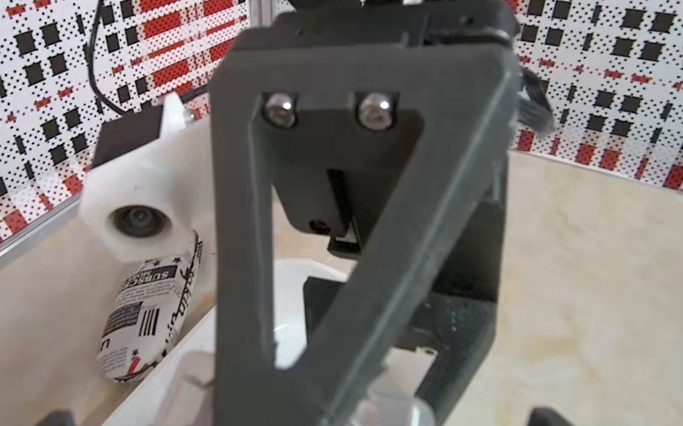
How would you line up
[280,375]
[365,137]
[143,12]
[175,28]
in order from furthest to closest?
[175,28] → [143,12] → [365,137] → [280,375]

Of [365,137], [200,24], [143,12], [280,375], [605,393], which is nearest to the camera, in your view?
[280,375]

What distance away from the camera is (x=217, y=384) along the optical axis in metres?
0.080

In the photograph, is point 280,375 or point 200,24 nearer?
point 280,375

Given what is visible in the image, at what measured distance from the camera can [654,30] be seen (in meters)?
0.572

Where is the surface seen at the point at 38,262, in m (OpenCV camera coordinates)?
(-0.310, 0.047, 0.454)

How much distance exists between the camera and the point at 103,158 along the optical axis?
6.13 inches

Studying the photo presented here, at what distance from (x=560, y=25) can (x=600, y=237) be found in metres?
0.260

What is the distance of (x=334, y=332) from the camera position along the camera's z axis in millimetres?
80

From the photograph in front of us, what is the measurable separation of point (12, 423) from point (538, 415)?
387 mm

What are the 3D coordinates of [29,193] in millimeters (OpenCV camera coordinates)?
(-377, -22, 529)

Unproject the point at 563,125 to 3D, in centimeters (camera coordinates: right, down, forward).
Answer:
(30.4, -11.8, 67.4)

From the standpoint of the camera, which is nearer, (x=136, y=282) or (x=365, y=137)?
(x=365, y=137)

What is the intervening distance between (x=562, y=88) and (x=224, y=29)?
1.672ft

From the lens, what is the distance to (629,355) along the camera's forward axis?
0.416m

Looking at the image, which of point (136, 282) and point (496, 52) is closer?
point (496, 52)

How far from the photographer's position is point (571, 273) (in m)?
0.484

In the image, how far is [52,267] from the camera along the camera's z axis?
1.480ft

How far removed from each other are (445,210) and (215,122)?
5.2cm

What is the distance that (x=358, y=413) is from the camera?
82 millimetres

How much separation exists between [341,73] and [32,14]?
521 millimetres

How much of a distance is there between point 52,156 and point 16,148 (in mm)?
47

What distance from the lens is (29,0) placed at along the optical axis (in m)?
0.449
